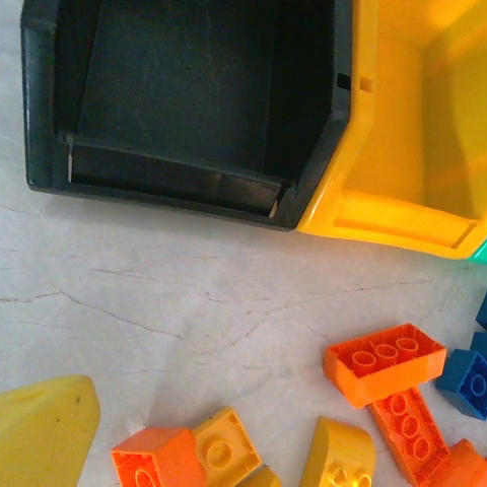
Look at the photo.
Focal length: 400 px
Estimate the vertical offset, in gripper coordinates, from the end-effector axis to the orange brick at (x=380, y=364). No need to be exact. down by 9 cm
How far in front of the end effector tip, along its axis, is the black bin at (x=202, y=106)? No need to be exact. 17 cm
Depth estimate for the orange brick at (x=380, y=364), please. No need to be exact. 22 cm
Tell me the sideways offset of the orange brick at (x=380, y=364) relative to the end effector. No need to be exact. right by 5 cm
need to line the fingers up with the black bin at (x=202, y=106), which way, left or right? left
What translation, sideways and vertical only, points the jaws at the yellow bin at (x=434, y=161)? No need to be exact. right by 10 cm; up by 0 cm
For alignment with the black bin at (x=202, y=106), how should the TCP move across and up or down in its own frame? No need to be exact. left by 5 cm; up by 4 cm
